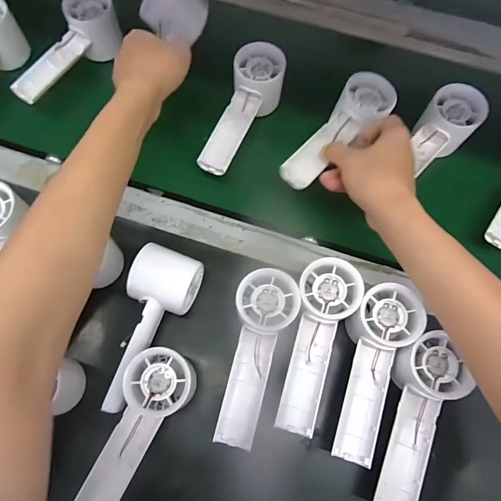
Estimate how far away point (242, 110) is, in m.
0.38
